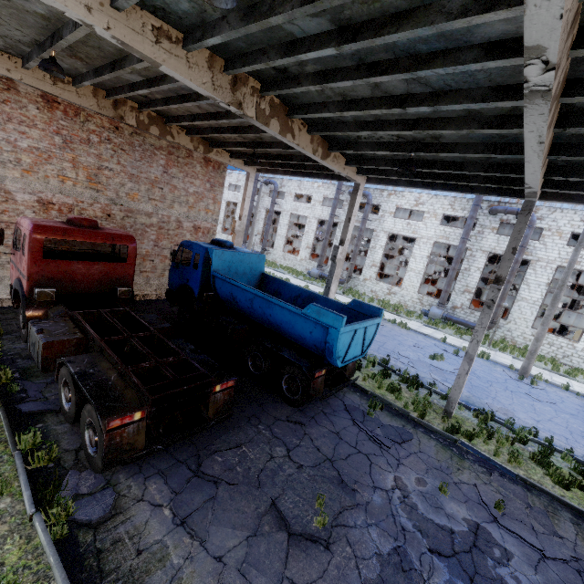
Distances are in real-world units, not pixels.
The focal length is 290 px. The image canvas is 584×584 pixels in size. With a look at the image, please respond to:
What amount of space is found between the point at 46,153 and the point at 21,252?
4.52m

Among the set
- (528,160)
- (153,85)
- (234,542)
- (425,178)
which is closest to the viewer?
(234,542)

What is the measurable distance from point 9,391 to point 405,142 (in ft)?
39.5

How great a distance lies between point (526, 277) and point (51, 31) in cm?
2969

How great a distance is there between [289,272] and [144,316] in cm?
2465

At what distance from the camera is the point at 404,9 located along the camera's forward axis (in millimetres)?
4074

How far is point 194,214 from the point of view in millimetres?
15539

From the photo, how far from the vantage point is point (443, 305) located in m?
26.0

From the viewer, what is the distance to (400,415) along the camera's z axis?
32.0 ft

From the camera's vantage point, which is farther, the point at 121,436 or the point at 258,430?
the point at 258,430

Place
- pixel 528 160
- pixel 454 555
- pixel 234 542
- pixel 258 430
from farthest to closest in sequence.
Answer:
pixel 258 430 → pixel 528 160 → pixel 454 555 → pixel 234 542

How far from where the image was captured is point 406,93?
622cm

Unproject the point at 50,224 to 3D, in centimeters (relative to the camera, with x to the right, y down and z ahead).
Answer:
(-696, -196, 842)

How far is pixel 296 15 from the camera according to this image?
415cm

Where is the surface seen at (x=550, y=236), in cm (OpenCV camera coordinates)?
(1973, -421, 2227)

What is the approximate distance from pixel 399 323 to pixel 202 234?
15.0m

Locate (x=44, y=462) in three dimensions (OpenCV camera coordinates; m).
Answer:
(-4.55, 3.13, 5.37)

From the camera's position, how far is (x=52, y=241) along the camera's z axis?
11.4m

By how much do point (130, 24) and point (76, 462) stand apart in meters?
8.03

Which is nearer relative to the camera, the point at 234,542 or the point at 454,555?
the point at 234,542

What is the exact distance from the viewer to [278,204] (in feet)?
128

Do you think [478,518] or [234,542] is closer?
[234,542]

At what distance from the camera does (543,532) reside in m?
6.46
